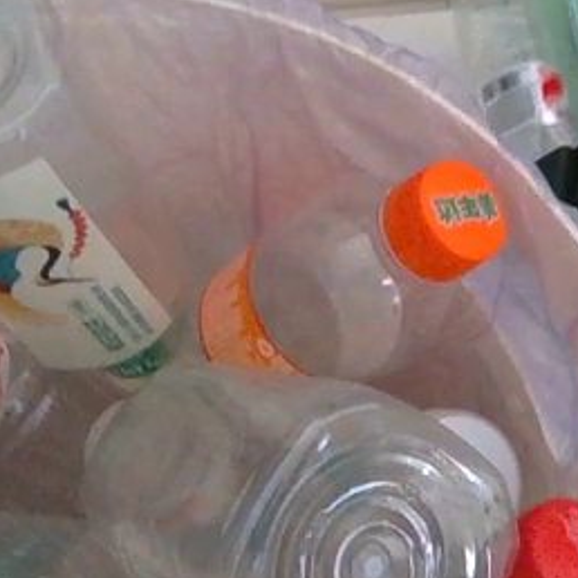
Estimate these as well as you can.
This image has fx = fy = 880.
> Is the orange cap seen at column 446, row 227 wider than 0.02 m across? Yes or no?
yes
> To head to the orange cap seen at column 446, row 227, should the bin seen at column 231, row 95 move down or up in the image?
down
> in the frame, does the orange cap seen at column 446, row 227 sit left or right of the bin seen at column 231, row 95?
right
